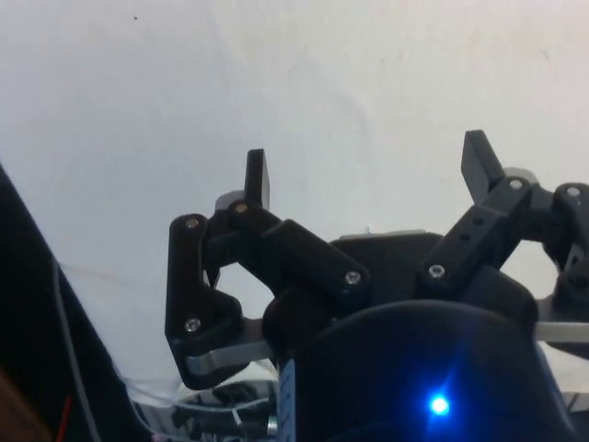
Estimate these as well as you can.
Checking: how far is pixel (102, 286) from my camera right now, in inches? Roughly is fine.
approximately 28 in
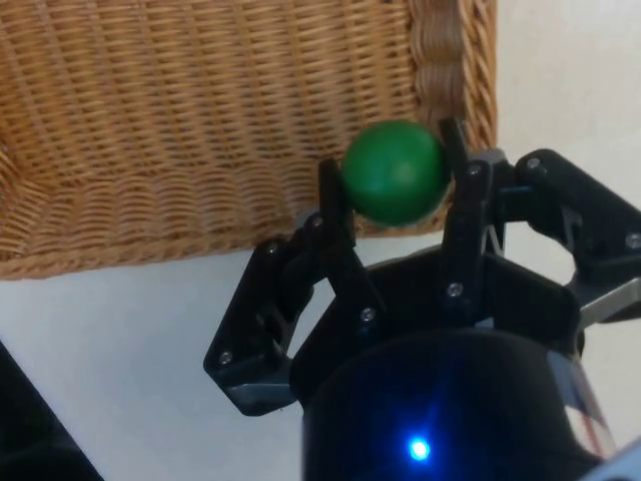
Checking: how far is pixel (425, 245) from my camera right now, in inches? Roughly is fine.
approximately 15 in
